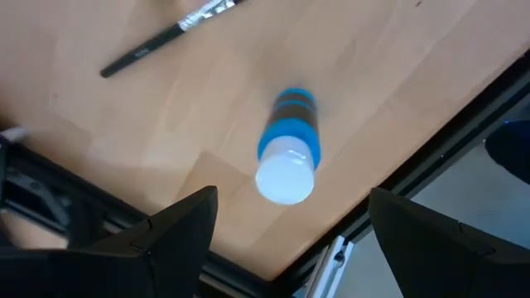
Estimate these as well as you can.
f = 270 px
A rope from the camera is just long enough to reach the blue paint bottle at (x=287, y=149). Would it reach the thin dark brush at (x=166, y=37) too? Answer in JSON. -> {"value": "no"}
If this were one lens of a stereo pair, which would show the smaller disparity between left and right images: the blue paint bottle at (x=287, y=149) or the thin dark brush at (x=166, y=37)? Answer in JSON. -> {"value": "the thin dark brush"}
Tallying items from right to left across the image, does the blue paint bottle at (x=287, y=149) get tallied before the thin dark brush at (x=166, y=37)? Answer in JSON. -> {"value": "yes"}
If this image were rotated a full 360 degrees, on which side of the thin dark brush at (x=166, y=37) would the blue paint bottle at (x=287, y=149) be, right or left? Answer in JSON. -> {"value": "right"}
